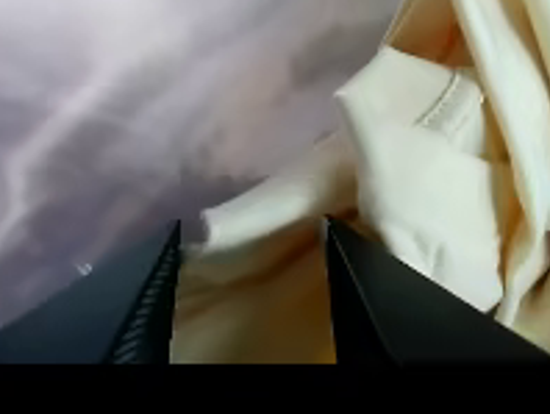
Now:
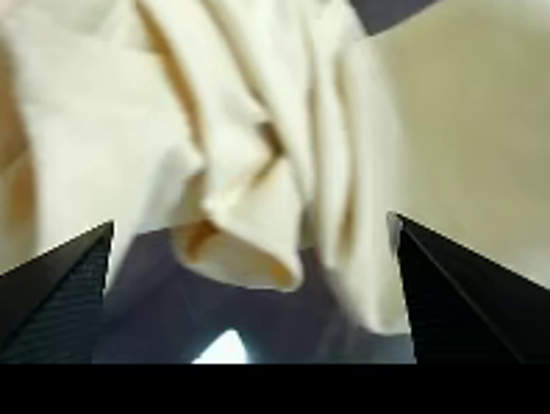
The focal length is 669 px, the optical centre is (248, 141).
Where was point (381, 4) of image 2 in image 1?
out of view
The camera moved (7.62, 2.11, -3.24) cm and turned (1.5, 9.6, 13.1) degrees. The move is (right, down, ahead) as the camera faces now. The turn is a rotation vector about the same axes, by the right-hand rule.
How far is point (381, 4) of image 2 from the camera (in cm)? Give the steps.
Match in image 1: out of view, so can't triangulate
Depth ≈ 46.0 cm
